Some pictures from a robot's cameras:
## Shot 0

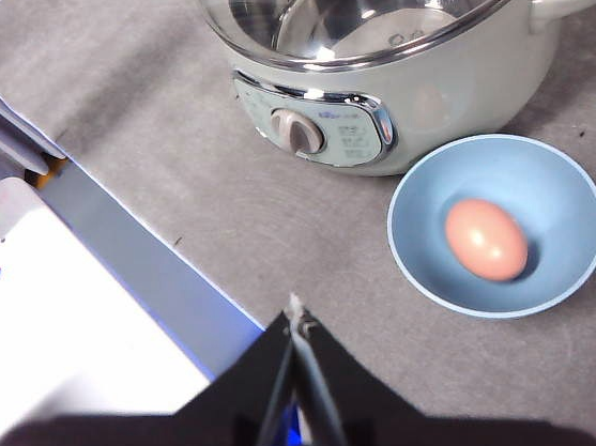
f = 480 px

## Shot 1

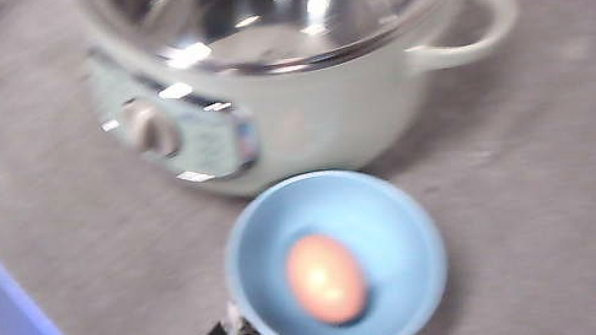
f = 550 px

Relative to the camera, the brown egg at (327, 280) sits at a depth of thirty-three centimetres.
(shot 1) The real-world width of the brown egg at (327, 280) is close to four centimetres.
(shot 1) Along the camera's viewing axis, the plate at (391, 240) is thirty-six centimetres out.
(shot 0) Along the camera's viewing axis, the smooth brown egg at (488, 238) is thirty centimetres out.
